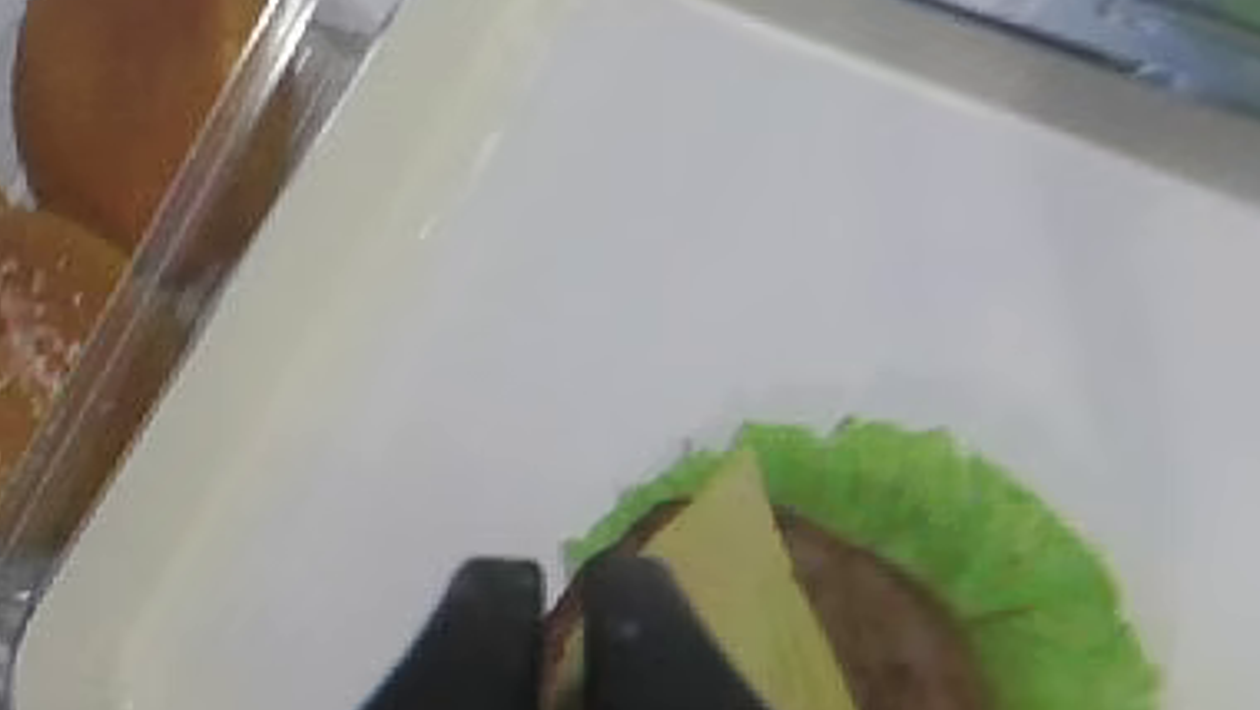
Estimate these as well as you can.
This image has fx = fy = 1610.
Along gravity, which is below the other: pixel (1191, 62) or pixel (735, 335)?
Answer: pixel (735, 335)
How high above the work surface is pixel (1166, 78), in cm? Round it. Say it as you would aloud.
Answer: three centimetres
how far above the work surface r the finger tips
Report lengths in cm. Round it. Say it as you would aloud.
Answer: twenty centimetres
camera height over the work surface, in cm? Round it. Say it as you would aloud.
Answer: thirty-one centimetres
